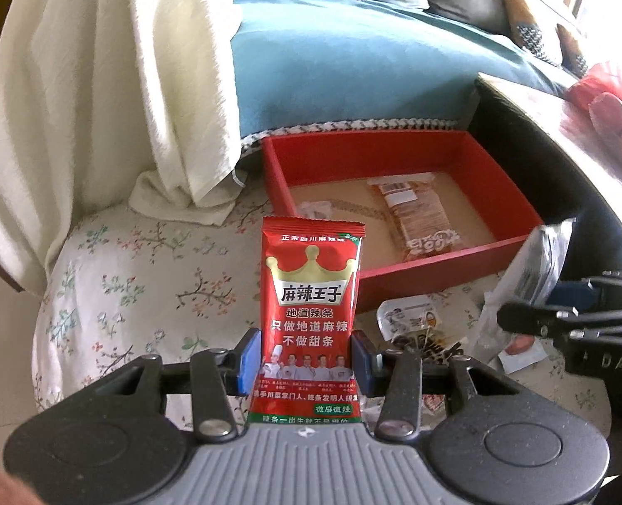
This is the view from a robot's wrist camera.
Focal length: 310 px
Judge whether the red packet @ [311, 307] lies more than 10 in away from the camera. no
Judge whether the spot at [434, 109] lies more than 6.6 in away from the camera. yes
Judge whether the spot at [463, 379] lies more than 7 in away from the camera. no
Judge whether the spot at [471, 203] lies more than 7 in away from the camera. yes
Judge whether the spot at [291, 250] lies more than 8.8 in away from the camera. no
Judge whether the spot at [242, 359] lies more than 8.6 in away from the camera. no
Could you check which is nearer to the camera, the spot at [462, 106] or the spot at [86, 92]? the spot at [86, 92]
